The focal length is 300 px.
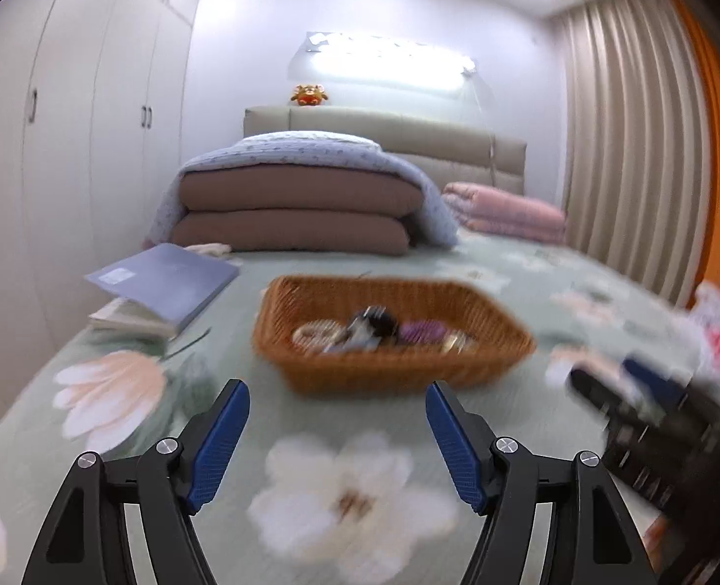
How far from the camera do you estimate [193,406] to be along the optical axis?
0.243 meters

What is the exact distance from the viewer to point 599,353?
1.280ft

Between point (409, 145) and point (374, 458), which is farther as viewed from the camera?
point (409, 145)

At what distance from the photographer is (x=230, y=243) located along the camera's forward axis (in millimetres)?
698

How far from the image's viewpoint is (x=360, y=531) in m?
0.157

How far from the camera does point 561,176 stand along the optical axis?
198.4cm

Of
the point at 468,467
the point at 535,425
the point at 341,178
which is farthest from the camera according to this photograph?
the point at 341,178

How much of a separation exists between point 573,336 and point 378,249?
51.1 cm

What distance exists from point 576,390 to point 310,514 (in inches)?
7.42

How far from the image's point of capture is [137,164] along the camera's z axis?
1.218 meters

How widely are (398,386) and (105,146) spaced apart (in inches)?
61.36

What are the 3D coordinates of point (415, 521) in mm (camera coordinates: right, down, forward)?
(42, 159, 166)

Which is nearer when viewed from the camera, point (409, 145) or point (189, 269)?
point (189, 269)

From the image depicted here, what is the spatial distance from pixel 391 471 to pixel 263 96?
214.2 cm

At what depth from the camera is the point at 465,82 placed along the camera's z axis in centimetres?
170.9

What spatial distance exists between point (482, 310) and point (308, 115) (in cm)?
168.2

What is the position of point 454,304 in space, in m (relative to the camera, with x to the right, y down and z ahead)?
(0.139, 0.017, 0.431)

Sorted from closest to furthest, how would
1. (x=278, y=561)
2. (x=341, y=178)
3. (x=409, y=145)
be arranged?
(x=278, y=561), (x=341, y=178), (x=409, y=145)

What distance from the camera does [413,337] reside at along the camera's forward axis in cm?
34.7

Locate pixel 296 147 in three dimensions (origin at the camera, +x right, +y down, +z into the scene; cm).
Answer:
(-15.2, -36.0, 68.3)

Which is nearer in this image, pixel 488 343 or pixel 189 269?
pixel 488 343

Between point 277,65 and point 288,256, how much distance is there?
1.718 m

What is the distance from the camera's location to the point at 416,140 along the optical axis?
1700 mm
